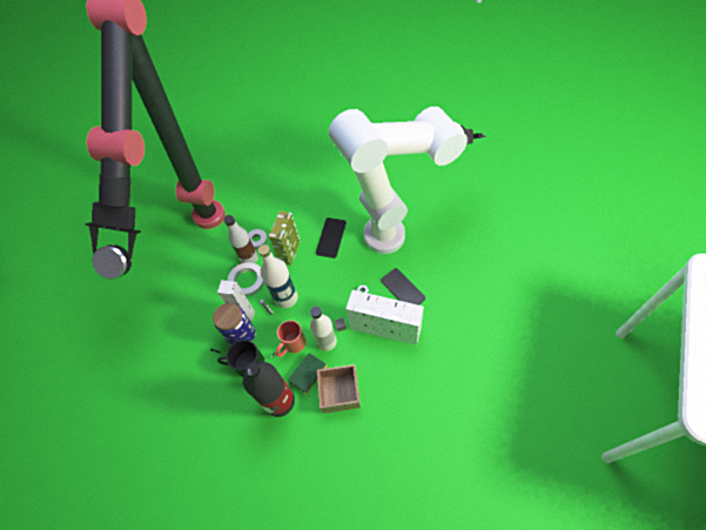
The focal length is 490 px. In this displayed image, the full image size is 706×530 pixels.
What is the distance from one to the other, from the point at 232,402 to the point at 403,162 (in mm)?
1029

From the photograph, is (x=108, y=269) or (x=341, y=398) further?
(x=341, y=398)

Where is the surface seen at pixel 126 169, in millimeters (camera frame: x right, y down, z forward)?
(-540, -228, 1245)

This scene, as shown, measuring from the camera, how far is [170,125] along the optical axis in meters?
1.435

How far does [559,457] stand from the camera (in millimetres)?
1313

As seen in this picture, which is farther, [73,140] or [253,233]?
[73,140]

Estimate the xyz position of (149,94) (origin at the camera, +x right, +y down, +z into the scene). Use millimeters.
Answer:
(-525, -444, 1345)

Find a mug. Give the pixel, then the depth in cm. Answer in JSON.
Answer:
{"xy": [241, 356], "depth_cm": 153.3}

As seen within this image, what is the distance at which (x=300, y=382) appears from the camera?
145.3 cm

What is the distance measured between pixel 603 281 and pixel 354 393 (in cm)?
88.5

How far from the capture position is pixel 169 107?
1.409m

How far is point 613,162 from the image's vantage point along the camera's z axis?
1790mm

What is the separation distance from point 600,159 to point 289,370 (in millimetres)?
1375

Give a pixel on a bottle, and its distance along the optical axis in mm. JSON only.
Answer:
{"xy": [277, 279], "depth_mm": 1442}

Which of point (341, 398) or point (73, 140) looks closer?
point (341, 398)

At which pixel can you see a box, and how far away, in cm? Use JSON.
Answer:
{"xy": [235, 297], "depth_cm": 143.6}

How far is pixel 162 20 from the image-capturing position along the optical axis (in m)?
2.374

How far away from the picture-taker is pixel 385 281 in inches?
63.50

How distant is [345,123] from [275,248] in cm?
53.1

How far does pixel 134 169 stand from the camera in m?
1.936
